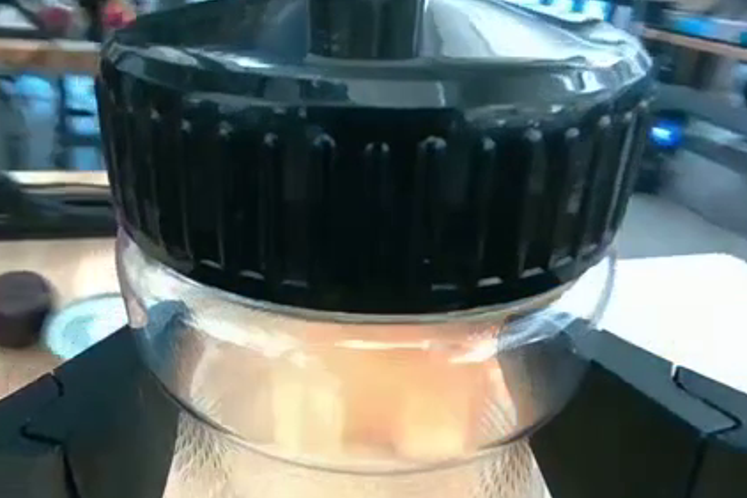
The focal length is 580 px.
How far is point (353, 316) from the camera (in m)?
0.062
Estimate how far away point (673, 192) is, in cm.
315.1
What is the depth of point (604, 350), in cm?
8.0
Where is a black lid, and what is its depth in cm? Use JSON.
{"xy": [374, 128], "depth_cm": 5.3}
